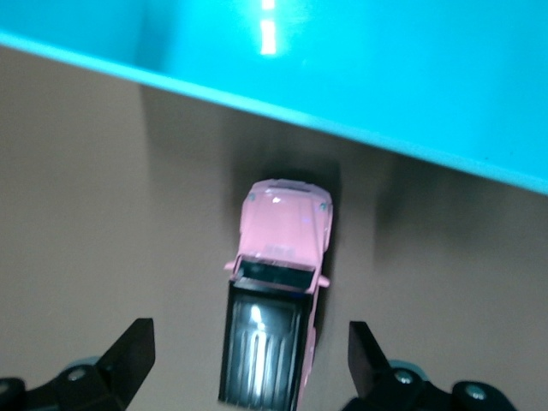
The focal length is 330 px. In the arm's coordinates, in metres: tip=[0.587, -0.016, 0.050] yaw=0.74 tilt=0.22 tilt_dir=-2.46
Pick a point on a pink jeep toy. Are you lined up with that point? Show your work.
Pink jeep toy: at (276, 278)
Spot straight below the gripper: (257, 322)
Error right in the image ~ 0.008 m
Error up in the image ~ 0.021 m
Image right, in the arm's axes = (cos(yaw), sin(yaw)) = (cos(0.74), sin(0.74)) = (0.738, 0.674)
Image up, in the arm's axes = (-sin(yaw), cos(yaw)) = (-0.674, 0.738)
Move = error right * image right + error up * image up = 0.008 * (0.738, 0.674) + 0.021 * (-0.674, 0.738) = (-0.008, 0.021) m
New position = tip + move = (0.587, -0.016) + (-0.008, 0.021) = (0.579, 0.005) m
Length of the move = sqrt((-0.008)**2 + 0.021**2) = 0.022 m
Lined up (within 0.02 m)? 0.022 >= 0.02, so no
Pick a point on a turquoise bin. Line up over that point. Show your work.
Turquoise bin: at (438, 81)
Spot straight below the gripper: (257, 322)
Error right in the image ~ 0.095 m
Error up in the image ~ 0.126 m
Image right, in the arm's axes = (cos(yaw), sin(yaw)) = (cos(0.74), sin(0.74)) = (0.738, 0.674)
Image up, in the arm's axes = (-sin(yaw), cos(yaw)) = (-0.674, 0.738)
Move = error right * image right + error up * image up = 0.095 * (0.738, 0.674) + 0.126 * (-0.674, 0.738) = (-0.015, 0.157) m
New position = tip + move = (0.587, -0.016) + (-0.015, 0.157) = (0.572, 0.141) m
Length of the move = sqrt((-0.015)**2 + 0.157**2) = 0.158 m
Lined up to begin with (within 0.02 m)? 0.158 >= 0.02, so no
